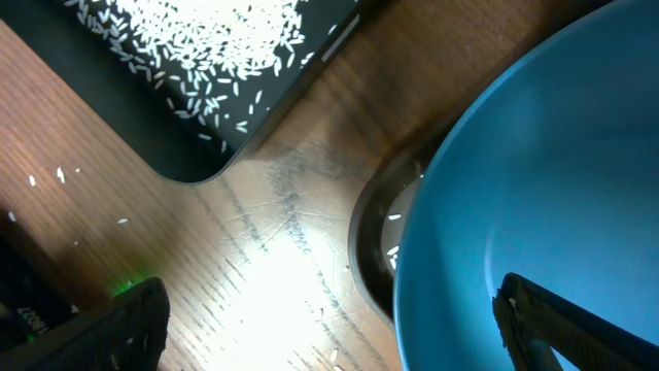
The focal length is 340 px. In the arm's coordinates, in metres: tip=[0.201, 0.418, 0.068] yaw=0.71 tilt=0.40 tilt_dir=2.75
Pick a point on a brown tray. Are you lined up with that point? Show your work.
Brown tray: pixel (362, 242)
Where the gripper would land: (352, 247)
Offset right in the image ≈ 0.006 m
Offset up in the image ≈ 0.002 m
Image right, in the arm's axes = (cos(yaw), sin(yaw)) = (cos(0.71), sin(0.71)) = (0.758, 0.652)
Image up, in the arm's axes = (-sin(yaw), cos(yaw)) = (-0.652, 0.758)
Move = offset right × image right + offset up × image up = 0.006 × (0.758, 0.652) + 0.002 × (-0.652, 0.758) = (0.003, 0.005) m
Target = tip + move = (0.201, 0.418) + (0.003, 0.005) = (0.204, 0.423) m
Distance to move = √(0.003² + 0.005²) = 0.006 m
Lined up (within 0.02 m)? 0.006 < 0.02, so yes
